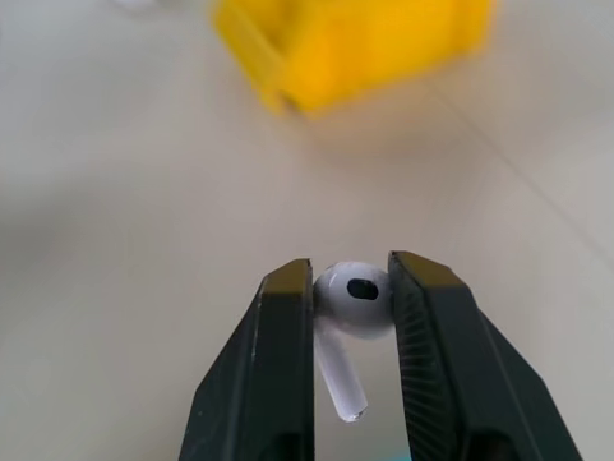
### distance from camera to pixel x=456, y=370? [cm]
About 6 centimetres.

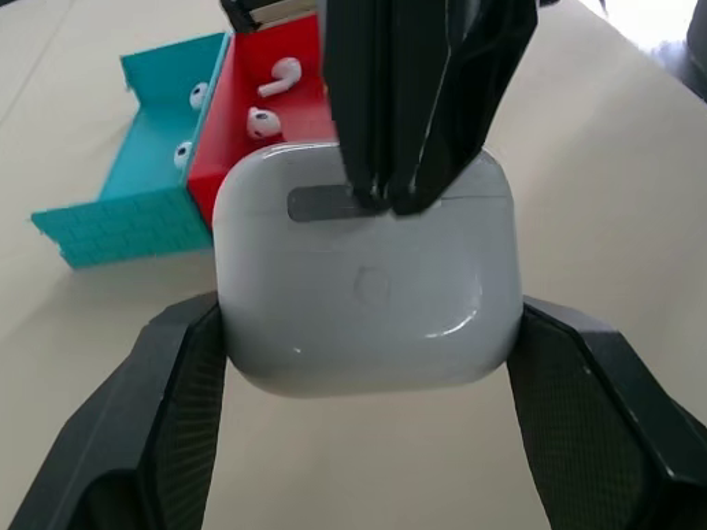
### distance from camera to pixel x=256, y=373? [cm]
About 9 centimetres.

